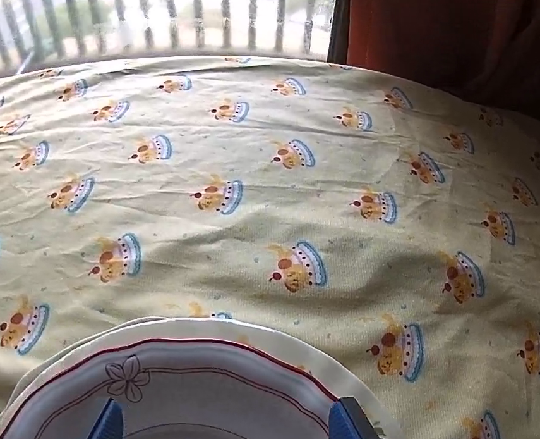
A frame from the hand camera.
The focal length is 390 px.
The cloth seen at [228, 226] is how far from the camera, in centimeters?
I'd say 26.6cm.
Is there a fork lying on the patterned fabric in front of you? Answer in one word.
No
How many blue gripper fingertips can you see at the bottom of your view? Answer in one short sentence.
There are two blue gripper fingertips in view.
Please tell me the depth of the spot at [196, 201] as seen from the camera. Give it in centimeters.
Somewhere near 28.1cm.
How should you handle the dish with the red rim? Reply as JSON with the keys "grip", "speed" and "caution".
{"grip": "hold the rim gently but securely", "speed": "slow", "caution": "it may chip or break, so keep it level and do not drop it"}
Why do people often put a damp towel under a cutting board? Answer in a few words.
To stop it slipping
